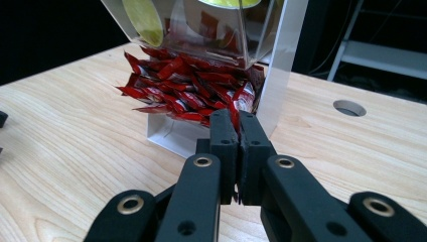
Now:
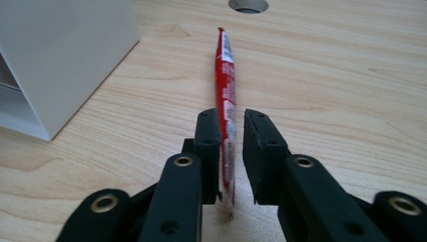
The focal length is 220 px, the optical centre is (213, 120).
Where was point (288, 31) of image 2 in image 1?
[387, 135]
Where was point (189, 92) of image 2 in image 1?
[321, 169]
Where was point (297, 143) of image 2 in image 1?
hidden
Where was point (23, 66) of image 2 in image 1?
hidden
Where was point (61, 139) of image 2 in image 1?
hidden
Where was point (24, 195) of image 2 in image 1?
[233, 215]
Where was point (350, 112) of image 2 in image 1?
out of view
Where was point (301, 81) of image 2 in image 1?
[407, 177]
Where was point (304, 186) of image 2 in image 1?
on the gripper
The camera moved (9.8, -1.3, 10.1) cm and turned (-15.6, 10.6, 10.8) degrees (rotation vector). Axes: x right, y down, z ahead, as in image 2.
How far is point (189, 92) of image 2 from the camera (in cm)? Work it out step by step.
Same point in image 1: (321, 169)
Lens distortion: small
Corrected for the turn = (321, 169) rotated by (15.6, -10.6, -10.8) degrees = (274, 92)
Shift in x = 274 - 189 = 85 px
Pixels from centre = 274 - 213 = 61 px
Depth = (focal length × move right - pixels from centre × move ahead) / shift = (220 × 9.8 - 61 × 10.1) / 85 = (2156 - 616.1) / 85 = 1539.9 / 85 = 18.1 cm
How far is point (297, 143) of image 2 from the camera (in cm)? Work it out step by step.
Same point in image 1: hidden, so can't triangulate
Depth ≈ 14.8 cm
